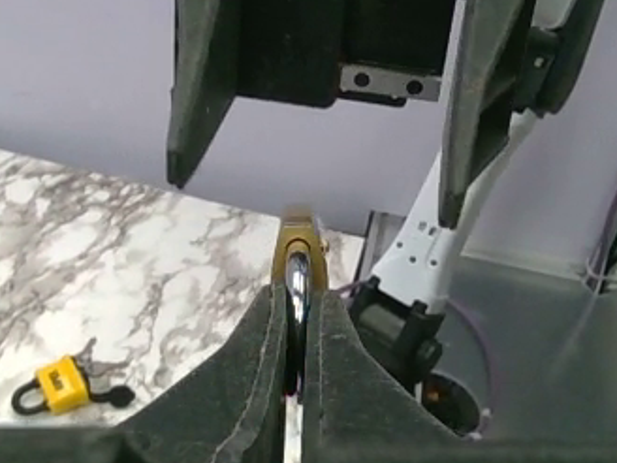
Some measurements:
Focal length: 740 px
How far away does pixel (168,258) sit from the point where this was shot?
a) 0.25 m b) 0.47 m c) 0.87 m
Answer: c)
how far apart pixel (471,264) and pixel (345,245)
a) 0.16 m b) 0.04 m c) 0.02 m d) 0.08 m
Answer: a)
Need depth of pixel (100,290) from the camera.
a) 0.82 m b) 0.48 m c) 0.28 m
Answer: a)
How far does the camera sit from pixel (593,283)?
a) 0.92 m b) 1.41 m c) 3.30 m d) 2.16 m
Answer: a)
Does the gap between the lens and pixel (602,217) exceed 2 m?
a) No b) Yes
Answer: a)
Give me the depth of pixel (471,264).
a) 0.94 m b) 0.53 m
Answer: a)
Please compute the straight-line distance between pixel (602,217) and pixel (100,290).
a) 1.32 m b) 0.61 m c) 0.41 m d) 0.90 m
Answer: b)
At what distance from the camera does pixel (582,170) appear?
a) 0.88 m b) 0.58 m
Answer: a)
